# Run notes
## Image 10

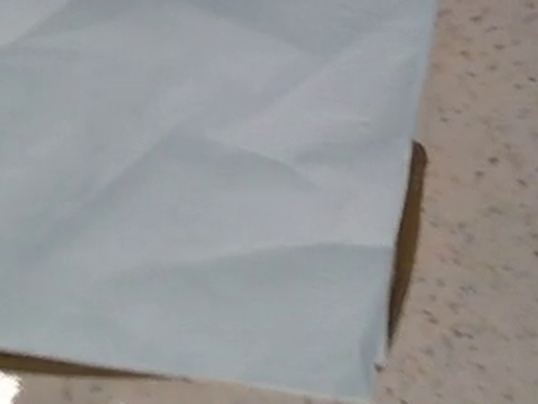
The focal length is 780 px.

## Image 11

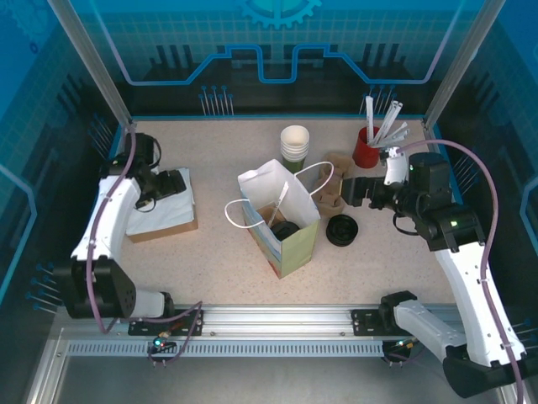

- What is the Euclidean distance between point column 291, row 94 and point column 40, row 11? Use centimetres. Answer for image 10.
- ~6.5cm.
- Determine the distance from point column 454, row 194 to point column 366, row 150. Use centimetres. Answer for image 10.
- ~8.1cm.
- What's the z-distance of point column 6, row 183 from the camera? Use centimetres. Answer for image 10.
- ~19.2cm.
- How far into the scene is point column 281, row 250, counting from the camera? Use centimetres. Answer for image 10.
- ~20.4cm.
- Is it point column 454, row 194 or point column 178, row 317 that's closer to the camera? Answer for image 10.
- Point column 178, row 317.
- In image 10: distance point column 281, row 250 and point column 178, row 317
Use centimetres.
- ~3.1cm.
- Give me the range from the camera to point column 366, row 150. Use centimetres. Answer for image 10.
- ~20.1cm.
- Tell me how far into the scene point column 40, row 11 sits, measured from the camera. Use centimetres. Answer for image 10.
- ~18.4cm.
